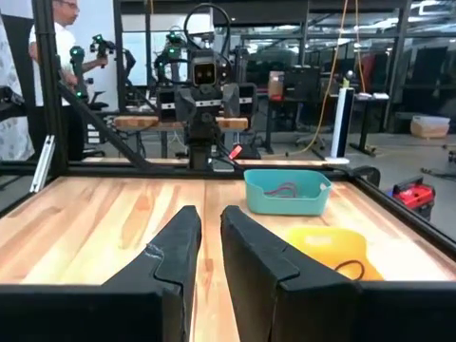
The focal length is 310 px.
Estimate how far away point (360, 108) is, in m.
4.28
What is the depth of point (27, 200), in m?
0.64
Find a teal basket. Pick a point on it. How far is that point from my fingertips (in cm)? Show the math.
Where the fingertips would meet: at (214, 221), depth ≈ 10.9 cm
Teal basket: at (267, 207), depth ≈ 56.4 cm
Forward = object depth − fingertip depth = 56.4 − 10.9 = 45.5 cm
Right of the fingertips ≈ 14.0 cm
Down from the fingertips ≈ 5.3 cm
Distance = √(forward² + right² + down²) = √(45.5² + 14.0² + 5.3²) = 47.9 cm
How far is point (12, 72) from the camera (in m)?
3.17
